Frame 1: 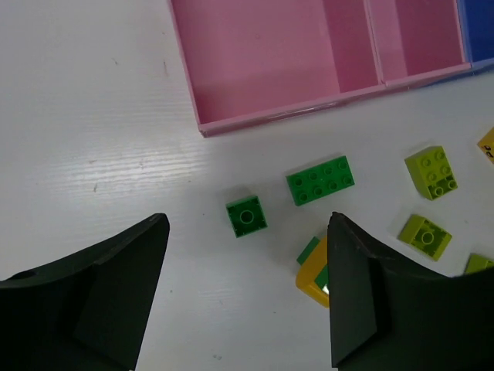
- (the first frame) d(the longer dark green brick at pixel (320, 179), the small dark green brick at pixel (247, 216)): 3.2 inches
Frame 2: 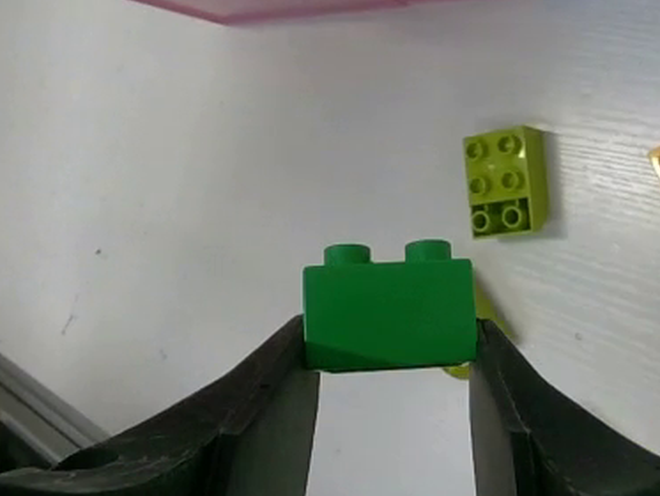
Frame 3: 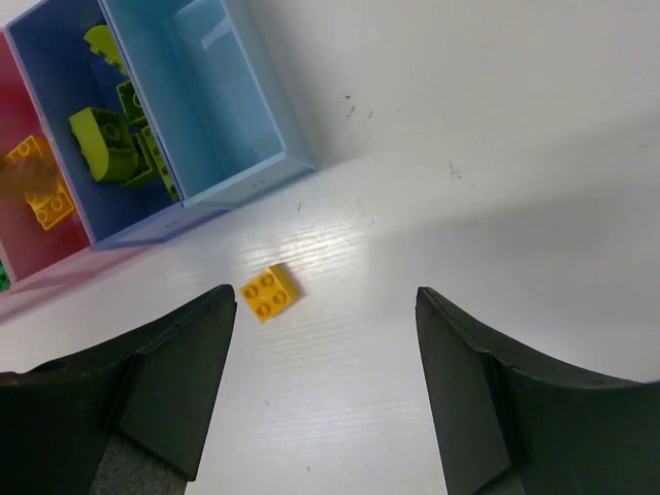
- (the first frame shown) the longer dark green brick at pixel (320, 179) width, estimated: 1.3 inches
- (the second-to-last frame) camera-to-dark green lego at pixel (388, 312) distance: 5.3 inches
